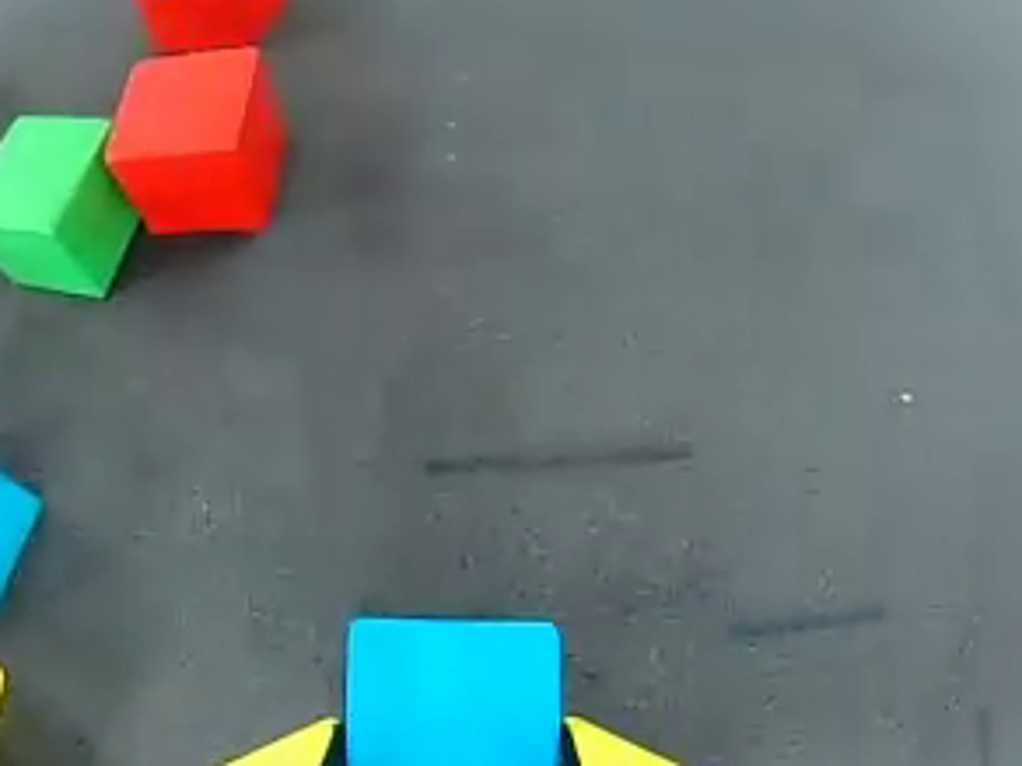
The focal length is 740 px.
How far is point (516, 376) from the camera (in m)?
0.148
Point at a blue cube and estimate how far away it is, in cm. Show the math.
Position in the image: (456, 715)
Opposite edges: (344, 724), (561, 724)
Apparent size = 561 - 344 = 217 px
Physical size: about 2.9 cm
Distance = focal length * physical size / apparent size = 740 * 2.9 / 217 = 9.9 cm
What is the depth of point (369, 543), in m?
0.138
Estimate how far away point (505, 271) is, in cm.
15.4
